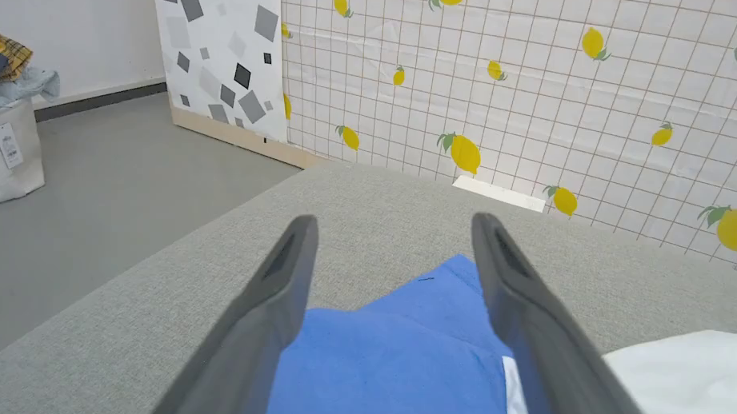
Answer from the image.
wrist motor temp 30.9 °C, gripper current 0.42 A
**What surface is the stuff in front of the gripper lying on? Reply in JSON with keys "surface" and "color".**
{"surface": "flat, speckled, fabric-like surface", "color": "grey"}

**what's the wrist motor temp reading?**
30.9 °C

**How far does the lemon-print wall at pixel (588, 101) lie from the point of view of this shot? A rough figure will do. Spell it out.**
Seven hundred eighty-five millimetres.

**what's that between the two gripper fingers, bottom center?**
a blue cloth

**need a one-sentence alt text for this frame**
A robot gripper hovers over blue and white cloths on a grey surface, with lemon-print panels behind.

